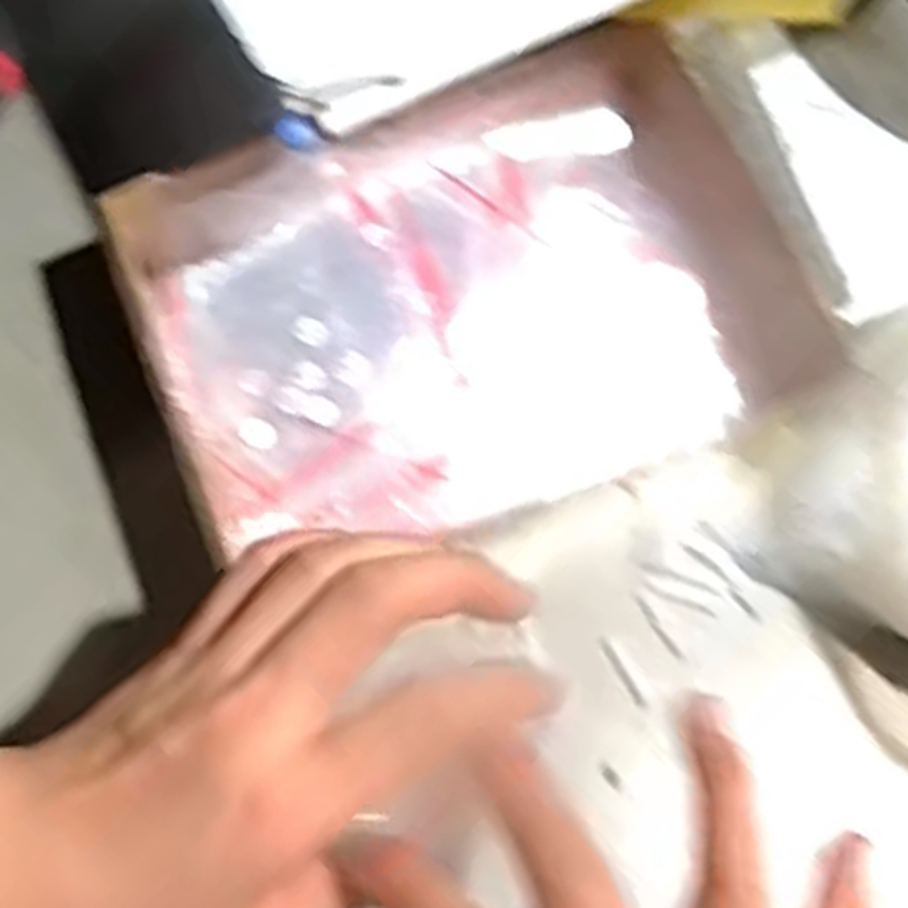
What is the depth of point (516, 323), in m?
0.497
